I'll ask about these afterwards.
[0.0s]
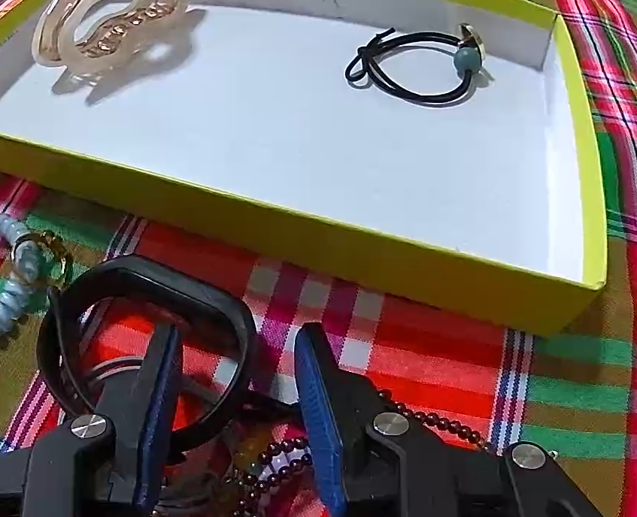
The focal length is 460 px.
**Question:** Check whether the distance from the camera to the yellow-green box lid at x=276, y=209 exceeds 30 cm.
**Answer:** no

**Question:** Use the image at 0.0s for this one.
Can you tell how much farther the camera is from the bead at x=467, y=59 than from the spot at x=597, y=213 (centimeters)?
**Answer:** 7

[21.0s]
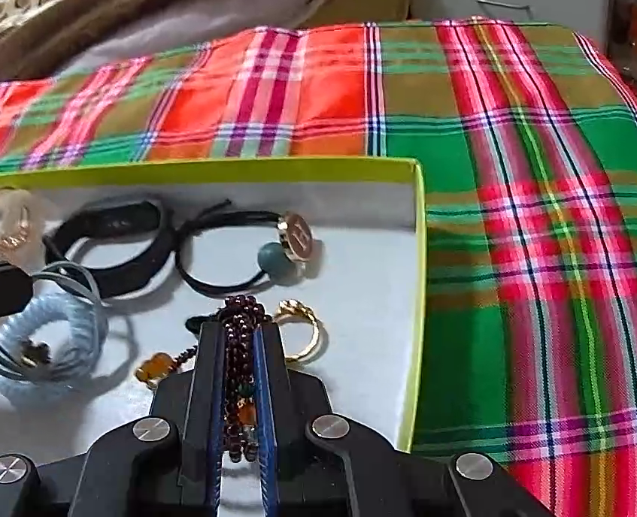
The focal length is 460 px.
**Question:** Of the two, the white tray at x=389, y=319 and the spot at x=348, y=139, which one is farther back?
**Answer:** spot at x=348, y=139

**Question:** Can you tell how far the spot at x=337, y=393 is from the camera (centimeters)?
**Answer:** 15

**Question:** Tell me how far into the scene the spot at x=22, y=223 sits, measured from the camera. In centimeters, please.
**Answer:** 21

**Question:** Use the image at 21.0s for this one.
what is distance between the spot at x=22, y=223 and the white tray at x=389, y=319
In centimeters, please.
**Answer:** 19

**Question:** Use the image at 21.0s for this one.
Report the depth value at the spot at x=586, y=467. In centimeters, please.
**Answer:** 12

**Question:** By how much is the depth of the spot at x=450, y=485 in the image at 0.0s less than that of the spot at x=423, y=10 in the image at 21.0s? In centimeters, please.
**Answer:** 72

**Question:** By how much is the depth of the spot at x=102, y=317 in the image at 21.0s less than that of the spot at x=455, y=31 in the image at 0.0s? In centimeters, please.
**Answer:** 3

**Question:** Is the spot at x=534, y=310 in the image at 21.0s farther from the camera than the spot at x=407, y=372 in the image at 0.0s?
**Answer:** yes

